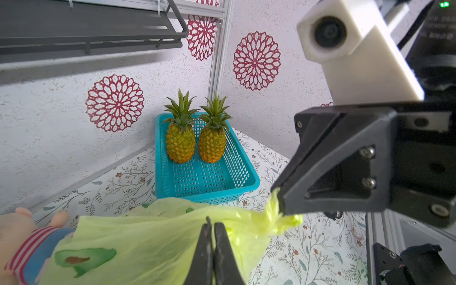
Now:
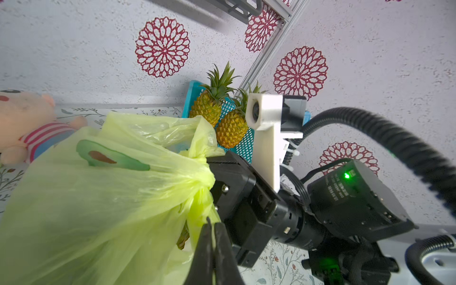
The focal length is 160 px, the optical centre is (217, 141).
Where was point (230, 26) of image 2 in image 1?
[171, 51]
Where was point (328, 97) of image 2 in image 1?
[290, 71]
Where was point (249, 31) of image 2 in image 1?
[192, 45]
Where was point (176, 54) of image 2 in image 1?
[131, 101]
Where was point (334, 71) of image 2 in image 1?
[285, 45]
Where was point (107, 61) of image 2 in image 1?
[67, 143]
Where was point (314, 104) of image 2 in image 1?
[280, 82]
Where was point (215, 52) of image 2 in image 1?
[168, 79]
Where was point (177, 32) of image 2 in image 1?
[122, 83]
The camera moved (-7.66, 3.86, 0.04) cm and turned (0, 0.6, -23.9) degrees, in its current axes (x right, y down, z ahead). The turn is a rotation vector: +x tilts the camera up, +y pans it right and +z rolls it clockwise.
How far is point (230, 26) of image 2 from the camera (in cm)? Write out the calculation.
In image 1: (171, 51)
Lens distortion: small, but non-square pixels can throw off triangulation
Estimated depth: about 53.7 cm
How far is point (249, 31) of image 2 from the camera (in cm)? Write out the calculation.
In image 1: (192, 45)
Lens distortion: small, but non-square pixels can throw off triangulation
Estimated depth: about 59.9 cm
